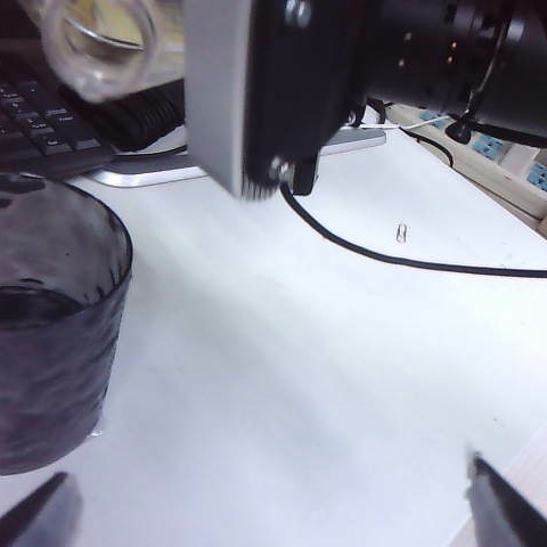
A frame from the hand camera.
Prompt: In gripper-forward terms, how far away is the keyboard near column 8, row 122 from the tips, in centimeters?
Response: 26.1 cm

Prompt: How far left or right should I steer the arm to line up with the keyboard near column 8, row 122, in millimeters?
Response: 187 mm left

